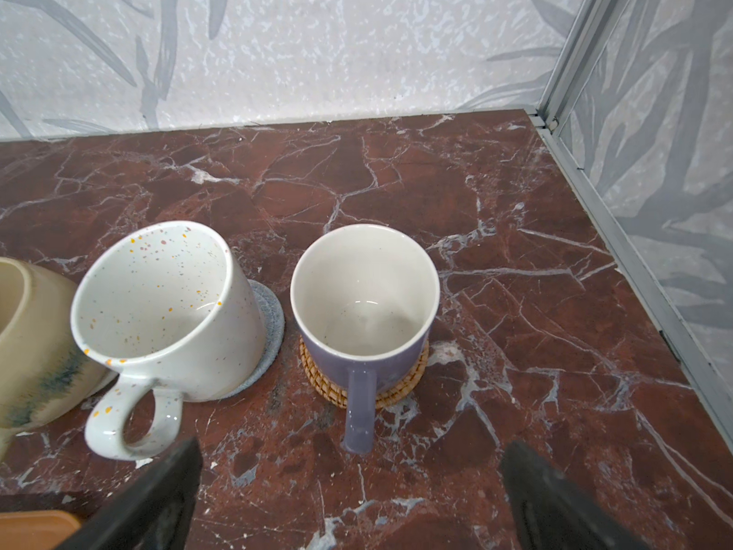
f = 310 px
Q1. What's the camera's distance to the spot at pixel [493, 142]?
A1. 40.9 cm

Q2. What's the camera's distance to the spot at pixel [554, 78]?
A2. 45.4 cm

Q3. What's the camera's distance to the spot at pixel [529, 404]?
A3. 23.7 cm

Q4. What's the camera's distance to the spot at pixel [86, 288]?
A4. 16.9 cm

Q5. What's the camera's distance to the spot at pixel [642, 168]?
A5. 36.6 cm

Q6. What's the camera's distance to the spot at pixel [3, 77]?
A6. 39.5 cm

